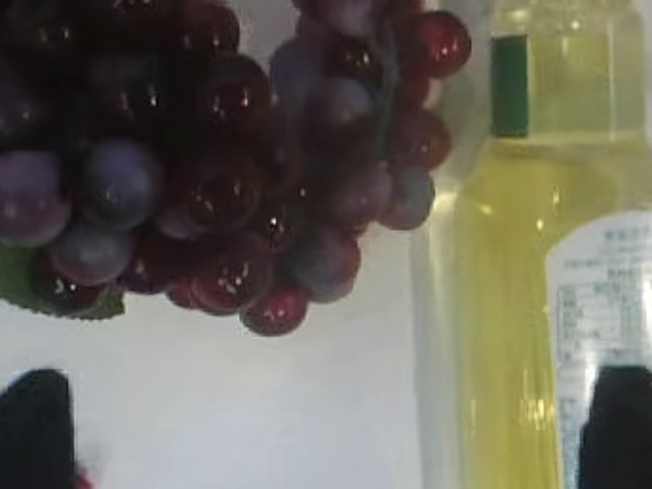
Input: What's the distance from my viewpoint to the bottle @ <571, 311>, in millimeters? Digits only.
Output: 234
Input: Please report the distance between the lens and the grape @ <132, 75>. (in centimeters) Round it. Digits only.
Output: 18
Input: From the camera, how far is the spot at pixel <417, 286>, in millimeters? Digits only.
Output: 289
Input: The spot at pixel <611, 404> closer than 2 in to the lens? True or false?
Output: false
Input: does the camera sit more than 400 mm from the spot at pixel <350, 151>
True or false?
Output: false
